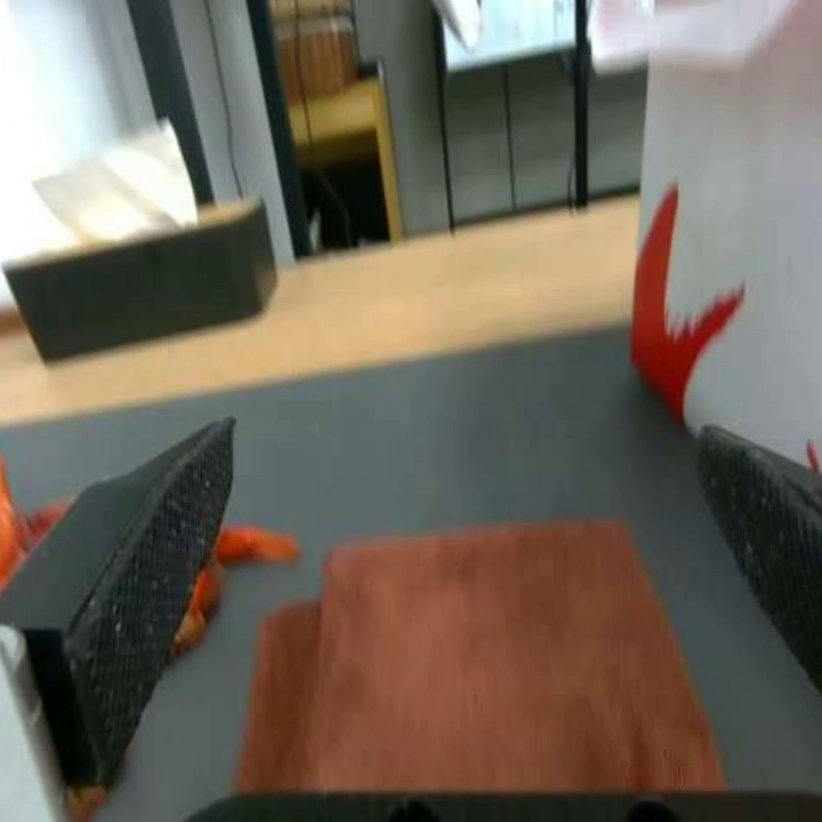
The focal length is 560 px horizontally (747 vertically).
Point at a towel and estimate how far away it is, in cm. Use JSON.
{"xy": [483, 663], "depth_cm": 19.6}
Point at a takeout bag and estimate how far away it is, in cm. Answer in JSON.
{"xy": [813, 230], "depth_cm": 16.8}
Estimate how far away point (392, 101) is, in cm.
246.9
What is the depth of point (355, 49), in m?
2.216
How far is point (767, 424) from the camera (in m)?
0.209
